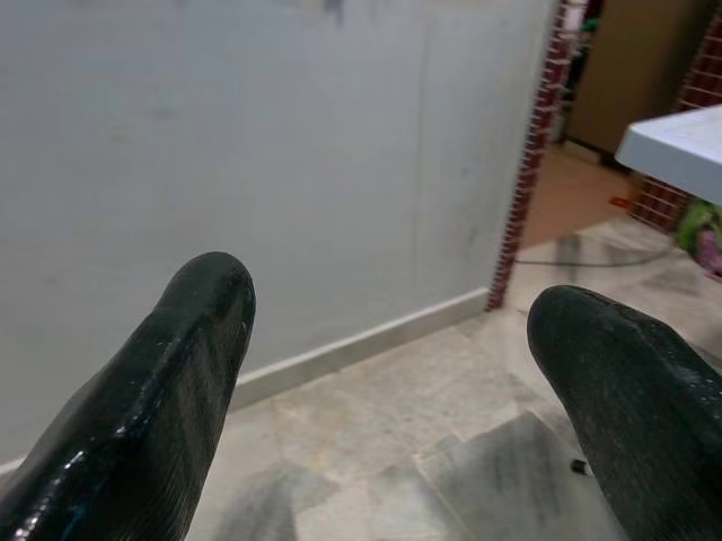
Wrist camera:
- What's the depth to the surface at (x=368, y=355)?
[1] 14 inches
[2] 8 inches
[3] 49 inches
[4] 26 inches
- 3
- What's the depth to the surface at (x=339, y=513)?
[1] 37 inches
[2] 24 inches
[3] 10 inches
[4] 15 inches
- 1
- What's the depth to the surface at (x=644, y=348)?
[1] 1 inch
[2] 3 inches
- 2
